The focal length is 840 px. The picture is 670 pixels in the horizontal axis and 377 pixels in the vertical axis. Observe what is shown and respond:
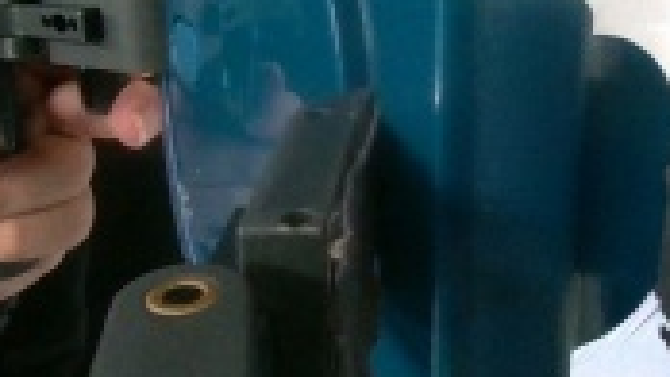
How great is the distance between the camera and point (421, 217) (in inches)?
3.80

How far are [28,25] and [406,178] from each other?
0.495 ft

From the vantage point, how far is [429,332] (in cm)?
9.7

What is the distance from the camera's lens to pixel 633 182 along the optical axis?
10.2 cm

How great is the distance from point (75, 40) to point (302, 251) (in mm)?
157

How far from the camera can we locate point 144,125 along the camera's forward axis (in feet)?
0.888

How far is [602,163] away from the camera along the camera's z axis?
0.101 metres

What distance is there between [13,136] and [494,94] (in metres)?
0.199

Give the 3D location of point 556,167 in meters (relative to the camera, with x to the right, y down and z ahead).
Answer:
(0.025, -0.002, 0.093)

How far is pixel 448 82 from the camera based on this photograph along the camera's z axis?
3.56 inches

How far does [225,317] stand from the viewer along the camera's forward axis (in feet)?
0.230

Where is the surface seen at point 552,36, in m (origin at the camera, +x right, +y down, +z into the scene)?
(0.024, -0.017, 0.090)

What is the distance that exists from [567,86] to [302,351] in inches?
1.65

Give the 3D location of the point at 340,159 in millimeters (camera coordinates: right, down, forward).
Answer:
(1, -3, 86)

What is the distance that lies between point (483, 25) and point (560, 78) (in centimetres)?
1.1

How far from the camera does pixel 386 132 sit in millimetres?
101

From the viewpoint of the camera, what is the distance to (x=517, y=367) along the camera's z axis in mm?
99

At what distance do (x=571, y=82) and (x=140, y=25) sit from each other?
137 mm
